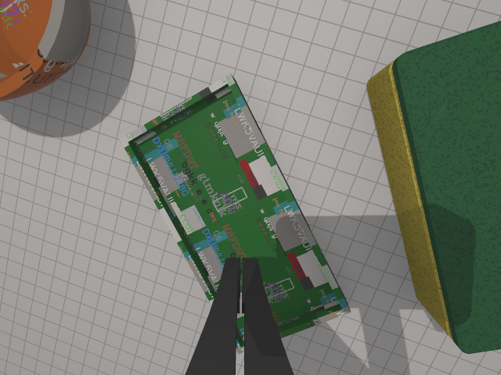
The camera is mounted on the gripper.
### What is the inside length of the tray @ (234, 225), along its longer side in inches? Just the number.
5

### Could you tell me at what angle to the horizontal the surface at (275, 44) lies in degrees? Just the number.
0

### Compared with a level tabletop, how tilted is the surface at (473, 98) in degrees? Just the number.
0

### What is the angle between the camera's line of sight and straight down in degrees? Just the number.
12

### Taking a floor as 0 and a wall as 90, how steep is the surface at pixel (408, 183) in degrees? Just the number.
90

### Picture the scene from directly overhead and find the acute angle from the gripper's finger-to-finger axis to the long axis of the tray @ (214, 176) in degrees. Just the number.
61

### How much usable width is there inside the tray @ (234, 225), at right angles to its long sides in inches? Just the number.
2

